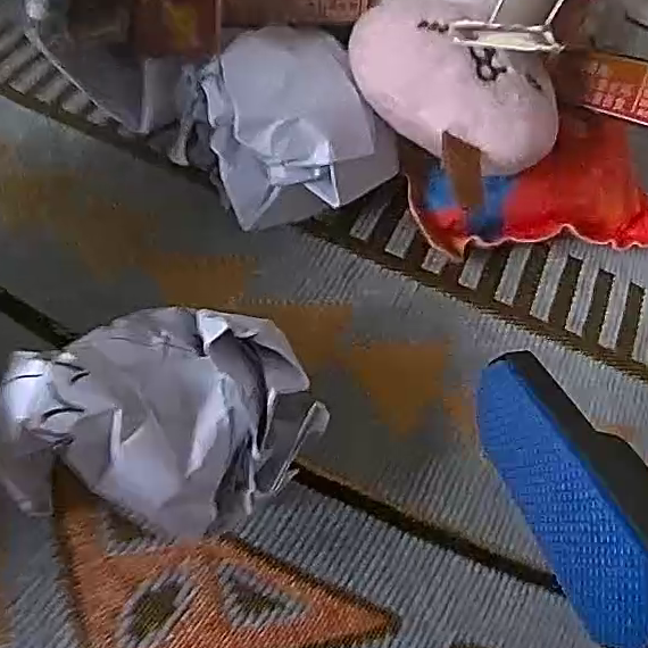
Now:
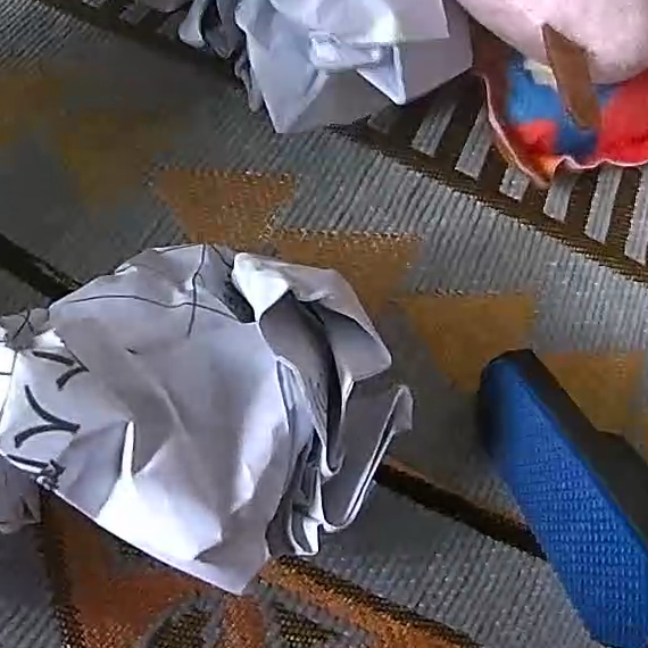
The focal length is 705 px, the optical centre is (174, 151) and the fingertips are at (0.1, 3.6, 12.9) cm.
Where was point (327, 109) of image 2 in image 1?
[281, 212]
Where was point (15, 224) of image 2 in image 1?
[37, 295]
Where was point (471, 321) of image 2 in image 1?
[396, 366]
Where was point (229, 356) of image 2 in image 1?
[189, 375]
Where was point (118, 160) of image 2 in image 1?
[118, 248]
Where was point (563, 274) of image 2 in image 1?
[474, 330]
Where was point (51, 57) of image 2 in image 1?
[64, 165]
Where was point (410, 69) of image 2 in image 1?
[344, 181]
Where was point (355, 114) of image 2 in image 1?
[303, 214]
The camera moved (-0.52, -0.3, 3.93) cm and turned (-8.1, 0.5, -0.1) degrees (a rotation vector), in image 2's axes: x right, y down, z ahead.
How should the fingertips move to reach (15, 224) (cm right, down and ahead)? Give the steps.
In image 1: (37, 295)
Lens distortion: too large to triangulate
Depth by eye: about 13.1 cm
Right of the camera = (x - centre x) * depth / focal length = (15 - 174) * 13.1 / 705 = -3.0 cm
Down from the camera = (y - centre y) * depth / focal length = (224 - 151) * 13.1 / 705 = 1.4 cm
From the fingertips = (right, down, depth) - fingertips = (-3.0, 1.4, 13.1) - (0.1, 3.6, 12.9) = (-3.1, -2.2, 0.2) cm
Between the fingers? no
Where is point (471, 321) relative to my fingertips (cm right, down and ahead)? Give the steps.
In image 1: (396, 366)
Lens distortion: too large to triangulate
Depth by eye: about 11.6 cm
Right of the camera: about 5.3 cm
Down from the camera: about 3.0 cm
From the fingertips = (right, down, depth) - fingertips = (5.3, 3.0, 11.6) - (0.1, 3.6, 12.9) = (5.2, -0.6, -1.3) cm
Between the fingers? no
